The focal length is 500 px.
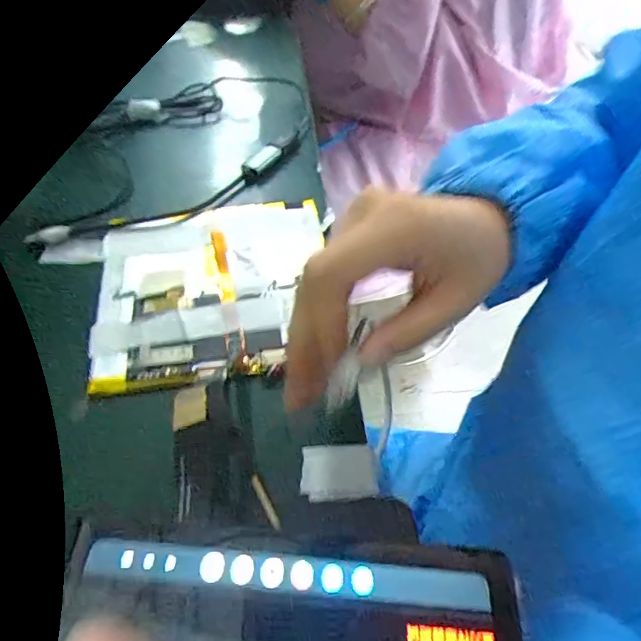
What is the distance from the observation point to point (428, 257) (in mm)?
184

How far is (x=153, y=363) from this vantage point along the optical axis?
0.802ft

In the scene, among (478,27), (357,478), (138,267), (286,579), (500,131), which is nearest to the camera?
(286,579)

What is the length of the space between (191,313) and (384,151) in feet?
1.65

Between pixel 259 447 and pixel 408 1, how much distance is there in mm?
491

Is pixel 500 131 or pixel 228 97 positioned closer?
pixel 500 131

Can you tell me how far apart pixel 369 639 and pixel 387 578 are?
0.061 ft

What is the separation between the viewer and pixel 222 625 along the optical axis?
0.16 meters

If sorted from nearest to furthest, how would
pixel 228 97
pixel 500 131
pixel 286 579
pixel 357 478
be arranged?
pixel 286 579 < pixel 357 478 < pixel 500 131 < pixel 228 97

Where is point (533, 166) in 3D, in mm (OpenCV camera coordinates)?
(95, -69, 222)

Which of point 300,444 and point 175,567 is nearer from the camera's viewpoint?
point 175,567

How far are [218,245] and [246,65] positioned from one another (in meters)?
0.31

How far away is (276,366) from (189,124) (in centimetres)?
24.6

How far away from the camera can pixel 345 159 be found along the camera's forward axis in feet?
2.20

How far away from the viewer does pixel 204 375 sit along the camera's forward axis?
24.3 centimetres

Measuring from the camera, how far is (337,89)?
62.9 centimetres

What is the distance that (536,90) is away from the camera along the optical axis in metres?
0.50

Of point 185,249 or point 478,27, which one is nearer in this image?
point 185,249

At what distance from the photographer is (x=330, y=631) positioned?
158mm

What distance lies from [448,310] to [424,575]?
0.10 metres

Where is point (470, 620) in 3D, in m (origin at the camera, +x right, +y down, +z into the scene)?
(0.049, 0.097, 0.160)

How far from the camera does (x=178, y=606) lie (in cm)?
16.1

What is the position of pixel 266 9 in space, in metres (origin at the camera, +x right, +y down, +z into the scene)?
(-0.060, -0.344, 0.550)
